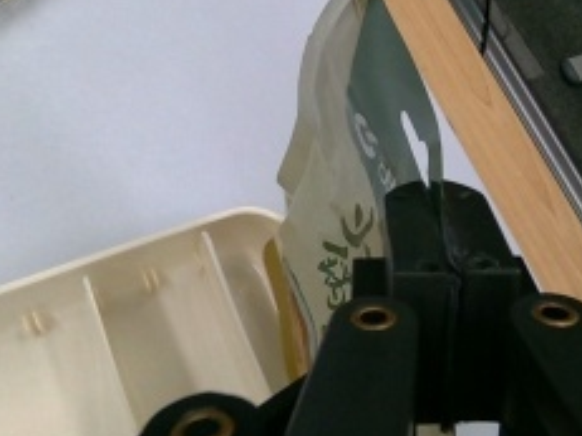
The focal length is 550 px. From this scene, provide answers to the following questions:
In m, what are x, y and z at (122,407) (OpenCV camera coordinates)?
(-0.074, 0.085, 0.267)

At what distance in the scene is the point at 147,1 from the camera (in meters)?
0.34

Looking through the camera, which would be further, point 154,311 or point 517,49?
point 517,49

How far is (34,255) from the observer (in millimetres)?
283

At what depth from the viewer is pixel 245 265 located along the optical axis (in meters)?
0.29

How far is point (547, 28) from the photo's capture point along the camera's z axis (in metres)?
1.35

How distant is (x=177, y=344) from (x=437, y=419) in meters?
0.21

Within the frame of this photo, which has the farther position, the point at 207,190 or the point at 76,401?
the point at 207,190

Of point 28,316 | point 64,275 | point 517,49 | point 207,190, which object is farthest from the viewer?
point 517,49

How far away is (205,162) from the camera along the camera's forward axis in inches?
12.36

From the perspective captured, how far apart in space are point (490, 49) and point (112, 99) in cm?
119.9

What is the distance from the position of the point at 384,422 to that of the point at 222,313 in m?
0.24

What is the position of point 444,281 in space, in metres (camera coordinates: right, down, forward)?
(0.022, 0.009, 0.076)

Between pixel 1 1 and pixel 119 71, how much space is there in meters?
0.07

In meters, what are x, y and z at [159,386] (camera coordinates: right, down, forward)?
(-0.059, 0.078, 0.273)

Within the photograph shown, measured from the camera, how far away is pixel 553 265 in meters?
0.36

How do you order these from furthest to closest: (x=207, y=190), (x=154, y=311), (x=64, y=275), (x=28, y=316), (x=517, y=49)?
(x=517, y=49)
(x=207, y=190)
(x=154, y=311)
(x=28, y=316)
(x=64, y=275)

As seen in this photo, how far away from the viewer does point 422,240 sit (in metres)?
0.09

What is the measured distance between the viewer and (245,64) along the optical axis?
33.9 centimetres

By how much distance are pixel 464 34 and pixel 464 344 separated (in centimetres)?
38.6

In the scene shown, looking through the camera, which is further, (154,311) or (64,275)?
(154,311)

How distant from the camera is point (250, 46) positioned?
34.3cm

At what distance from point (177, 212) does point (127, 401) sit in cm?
9.4
